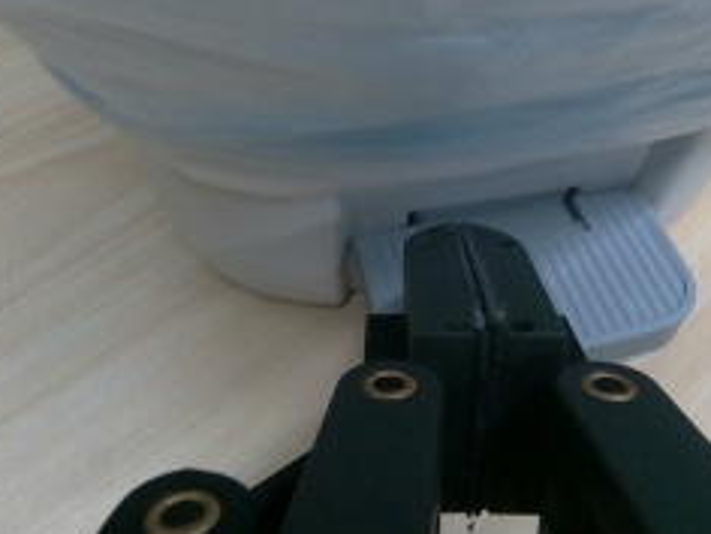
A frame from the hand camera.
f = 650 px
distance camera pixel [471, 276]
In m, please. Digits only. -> 0.088
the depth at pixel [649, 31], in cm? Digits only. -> 7.7
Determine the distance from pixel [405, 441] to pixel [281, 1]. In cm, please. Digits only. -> 4.8
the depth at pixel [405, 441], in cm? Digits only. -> 6.2
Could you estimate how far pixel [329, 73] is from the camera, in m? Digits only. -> 0.080
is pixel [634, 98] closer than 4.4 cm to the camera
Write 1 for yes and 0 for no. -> 0
